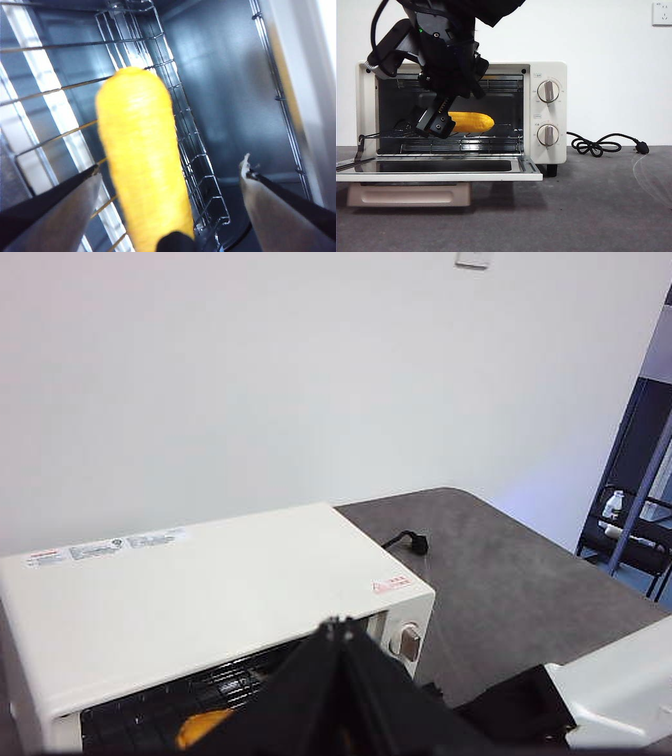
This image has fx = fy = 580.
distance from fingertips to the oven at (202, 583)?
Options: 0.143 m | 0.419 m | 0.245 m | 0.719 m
0.419 m

